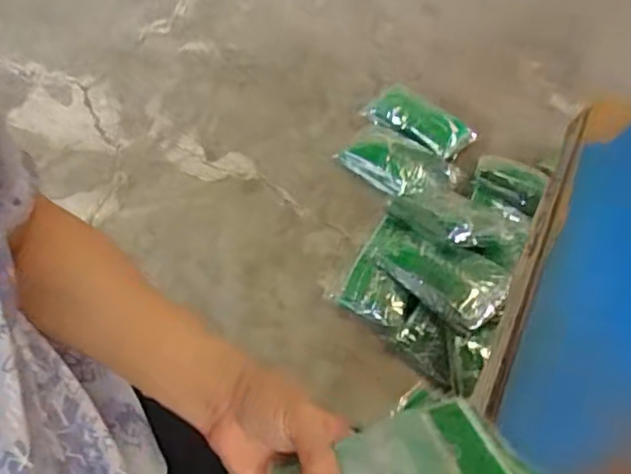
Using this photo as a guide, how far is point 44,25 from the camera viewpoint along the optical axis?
1767 mm

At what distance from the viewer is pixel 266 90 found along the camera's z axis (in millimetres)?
1634

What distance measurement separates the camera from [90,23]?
173.4 centimetres

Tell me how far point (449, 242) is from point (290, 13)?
105.0cm

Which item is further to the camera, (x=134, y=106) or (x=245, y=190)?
(x=134, y=106)

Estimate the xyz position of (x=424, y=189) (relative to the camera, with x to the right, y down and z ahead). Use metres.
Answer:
(0.257, -0.112, 1.369)

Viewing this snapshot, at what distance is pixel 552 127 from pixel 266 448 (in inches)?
54.19

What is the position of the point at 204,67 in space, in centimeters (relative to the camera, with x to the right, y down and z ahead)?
(-31.6, -48.5, 166.1)

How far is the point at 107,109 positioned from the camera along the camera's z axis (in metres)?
1.596

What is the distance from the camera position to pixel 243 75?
1.716 metres

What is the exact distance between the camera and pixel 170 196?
4.858 ft

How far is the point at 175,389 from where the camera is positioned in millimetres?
413

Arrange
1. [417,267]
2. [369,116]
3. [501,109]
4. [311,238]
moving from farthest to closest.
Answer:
[501,109] → [369,116] → [311,238] → [417,267]

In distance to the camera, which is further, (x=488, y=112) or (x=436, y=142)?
(x=488, y=112)

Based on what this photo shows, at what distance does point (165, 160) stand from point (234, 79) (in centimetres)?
37.0

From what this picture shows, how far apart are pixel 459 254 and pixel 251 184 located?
0.568m

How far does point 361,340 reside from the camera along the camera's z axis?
1.256m

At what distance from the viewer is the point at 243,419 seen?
0.392 m

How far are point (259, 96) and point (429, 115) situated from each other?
0.482 metres

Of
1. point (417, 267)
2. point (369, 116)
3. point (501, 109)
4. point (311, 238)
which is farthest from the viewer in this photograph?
point (501, 109)

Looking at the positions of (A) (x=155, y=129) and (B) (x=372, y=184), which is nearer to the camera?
(B) (x=372, y=184)

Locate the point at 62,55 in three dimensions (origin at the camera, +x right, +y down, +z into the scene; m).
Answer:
(-0.745, -0.533, 1.714)

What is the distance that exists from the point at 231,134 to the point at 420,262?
66.4 cm
